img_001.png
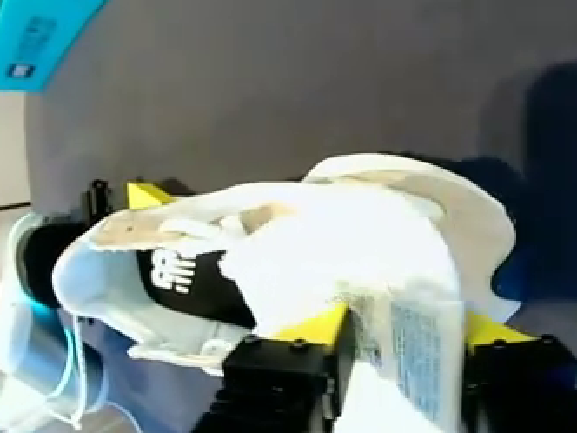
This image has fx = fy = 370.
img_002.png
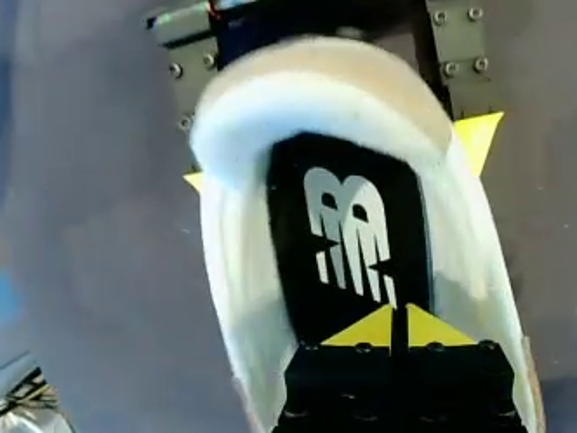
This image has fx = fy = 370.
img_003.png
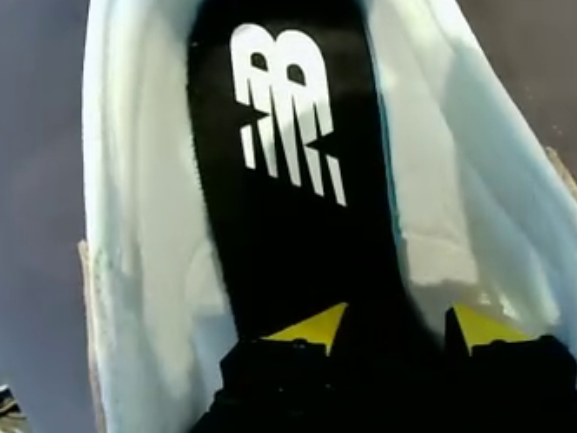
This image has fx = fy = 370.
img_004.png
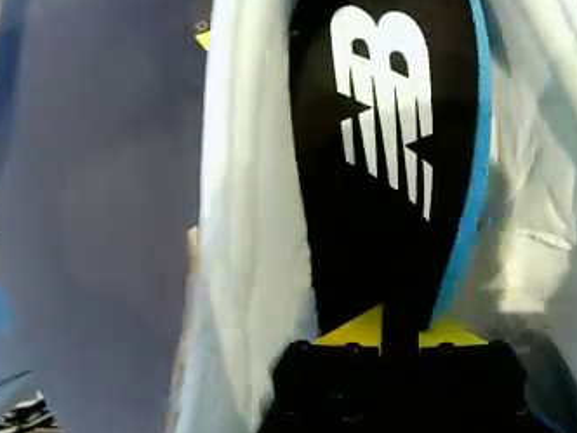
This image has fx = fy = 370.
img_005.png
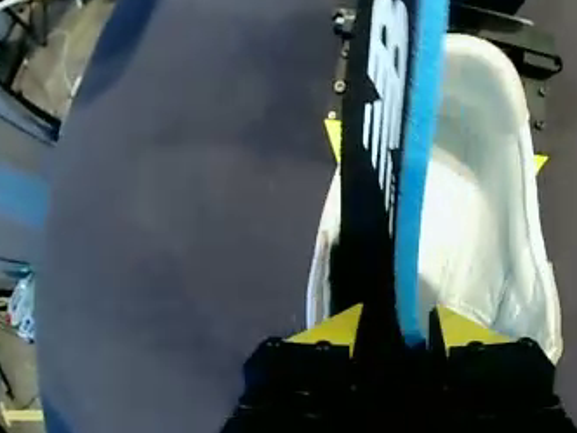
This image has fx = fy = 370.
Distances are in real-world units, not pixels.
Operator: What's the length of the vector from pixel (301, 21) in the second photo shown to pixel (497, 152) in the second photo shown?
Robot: around 11.8 cm
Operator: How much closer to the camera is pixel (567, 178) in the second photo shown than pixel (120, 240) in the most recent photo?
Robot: 12.3 cm
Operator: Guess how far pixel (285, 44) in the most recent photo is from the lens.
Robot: around 25.7 cm
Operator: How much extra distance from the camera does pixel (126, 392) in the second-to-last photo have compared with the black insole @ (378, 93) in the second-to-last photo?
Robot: around 10.4 cm
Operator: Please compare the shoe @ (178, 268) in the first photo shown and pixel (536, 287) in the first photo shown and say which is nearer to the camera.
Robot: pixel (536, 287) in the first photo shown
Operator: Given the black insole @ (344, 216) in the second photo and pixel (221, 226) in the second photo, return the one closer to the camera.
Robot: pixel (221, 226) in the second photo
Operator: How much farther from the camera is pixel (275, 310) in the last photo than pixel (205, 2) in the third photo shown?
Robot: 12.6 cm
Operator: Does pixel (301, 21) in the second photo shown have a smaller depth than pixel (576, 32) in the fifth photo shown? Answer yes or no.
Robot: yes
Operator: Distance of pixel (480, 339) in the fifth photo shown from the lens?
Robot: around 8.4 cm
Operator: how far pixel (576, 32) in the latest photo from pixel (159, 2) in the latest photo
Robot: around 38.6 cm
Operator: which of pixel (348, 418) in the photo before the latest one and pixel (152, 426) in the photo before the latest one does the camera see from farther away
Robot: pixel (152, 426) in the photo before the latest one
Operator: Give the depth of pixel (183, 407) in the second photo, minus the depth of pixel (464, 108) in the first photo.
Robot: 7.5 cm
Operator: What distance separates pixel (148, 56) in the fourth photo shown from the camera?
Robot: around 17.5 cm
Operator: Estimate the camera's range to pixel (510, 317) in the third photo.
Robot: around 8.9 cm
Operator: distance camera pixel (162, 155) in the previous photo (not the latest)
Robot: around 17.4 cm
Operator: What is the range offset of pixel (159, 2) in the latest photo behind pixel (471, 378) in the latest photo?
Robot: around 23.4 cm
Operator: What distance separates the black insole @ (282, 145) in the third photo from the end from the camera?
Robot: around 10.9 cm
